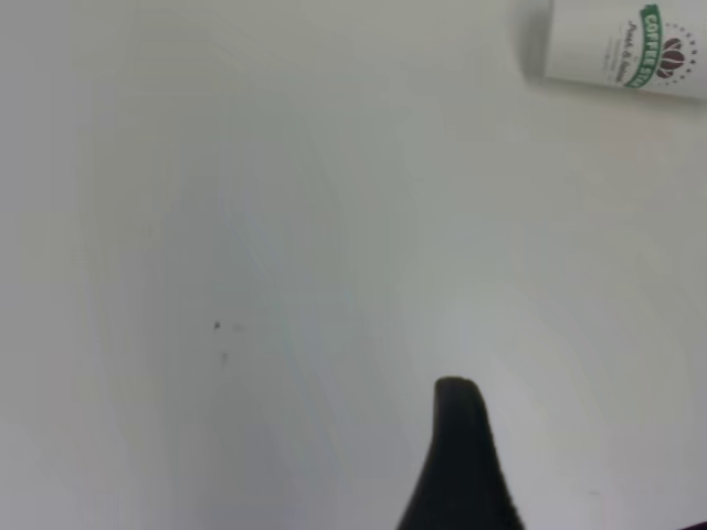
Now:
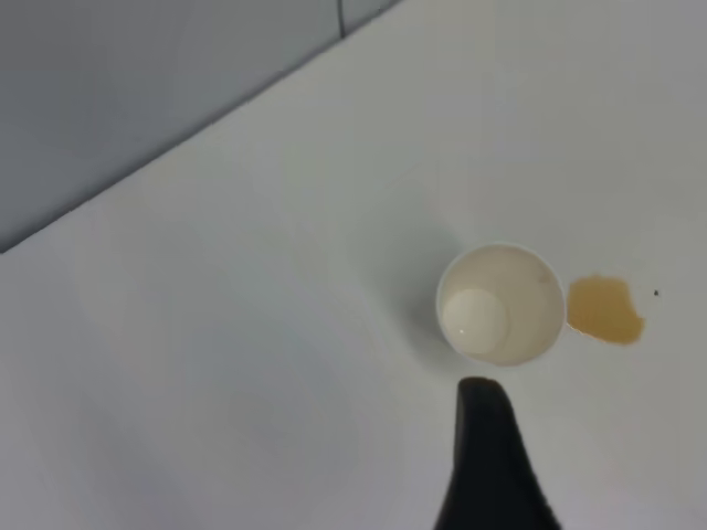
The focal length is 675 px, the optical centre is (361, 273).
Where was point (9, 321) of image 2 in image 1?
out of view
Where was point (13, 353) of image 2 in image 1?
out of view
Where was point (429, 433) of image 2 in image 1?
[554, 172]
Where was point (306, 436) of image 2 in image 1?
[412, 137]
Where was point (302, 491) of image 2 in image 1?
[389, 194]
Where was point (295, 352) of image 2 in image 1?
[426, 45]
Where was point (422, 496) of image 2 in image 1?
[525, 237]
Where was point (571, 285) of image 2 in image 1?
out of view
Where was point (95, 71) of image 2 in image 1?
out of view
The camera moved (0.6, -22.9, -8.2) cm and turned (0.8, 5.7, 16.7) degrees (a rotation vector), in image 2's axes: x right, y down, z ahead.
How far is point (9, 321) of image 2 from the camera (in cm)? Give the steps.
In image 1: out of view, so can't triangulate
Depth by eye ~ 58.8 cm
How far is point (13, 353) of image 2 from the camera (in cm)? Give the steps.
In image 1: out of view, so can't triangulate
Depth by eye ~ 58.4 cm
